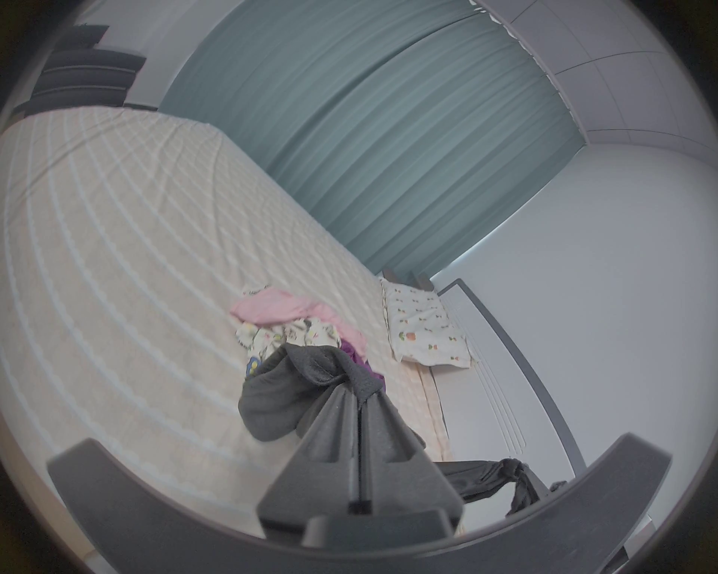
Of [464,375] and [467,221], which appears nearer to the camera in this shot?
[464,375]

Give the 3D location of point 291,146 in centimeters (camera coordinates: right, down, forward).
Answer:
(-51.4, -108.2, 124.5)

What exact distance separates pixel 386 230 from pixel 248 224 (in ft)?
3.71

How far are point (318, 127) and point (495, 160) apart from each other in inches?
55.47

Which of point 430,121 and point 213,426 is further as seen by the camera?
point 430,121

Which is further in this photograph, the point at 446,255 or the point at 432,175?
the point at 446,255

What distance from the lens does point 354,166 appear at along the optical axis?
130.8 centimetres

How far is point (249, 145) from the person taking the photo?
4.054 ft

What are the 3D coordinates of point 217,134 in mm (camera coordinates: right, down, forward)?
(-885, -957, 847)

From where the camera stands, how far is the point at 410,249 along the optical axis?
1.62 m

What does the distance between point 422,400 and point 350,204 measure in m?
1.37

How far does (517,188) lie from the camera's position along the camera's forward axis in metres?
1.25

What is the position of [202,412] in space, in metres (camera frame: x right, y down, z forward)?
(-0.242, 0.196, 0.218)

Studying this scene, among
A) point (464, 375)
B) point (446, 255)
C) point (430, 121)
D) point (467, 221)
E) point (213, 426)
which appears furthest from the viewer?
point (446, 255)

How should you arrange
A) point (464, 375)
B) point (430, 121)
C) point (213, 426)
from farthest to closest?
point (430, 121)
point (464, 375)
point (213, 426)

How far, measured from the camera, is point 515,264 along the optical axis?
101.6 centimetres

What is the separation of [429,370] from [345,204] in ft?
4.21

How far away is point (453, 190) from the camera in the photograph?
133.9 centimetres

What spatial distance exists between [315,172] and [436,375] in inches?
62.43

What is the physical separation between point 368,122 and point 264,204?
1033 millimetres

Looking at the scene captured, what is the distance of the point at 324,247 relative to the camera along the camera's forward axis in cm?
100.9

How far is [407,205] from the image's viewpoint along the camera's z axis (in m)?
1.42

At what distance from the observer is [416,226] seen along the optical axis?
4.942 ft
